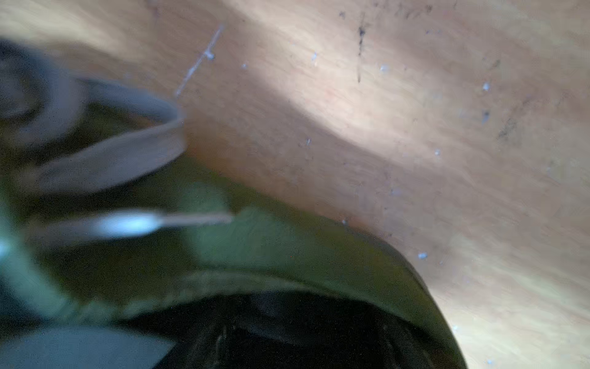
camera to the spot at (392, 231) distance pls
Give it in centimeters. Estimated at 11.4 centimeters.
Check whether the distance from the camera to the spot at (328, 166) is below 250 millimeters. Yes.
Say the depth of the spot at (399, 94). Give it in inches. It's roughly 4.3 inches from the lens.
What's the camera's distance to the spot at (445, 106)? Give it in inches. The depth is 4.3 inches.
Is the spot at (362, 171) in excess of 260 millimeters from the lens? No.
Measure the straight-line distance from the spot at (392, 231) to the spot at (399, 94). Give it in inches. approx 2.7 inches
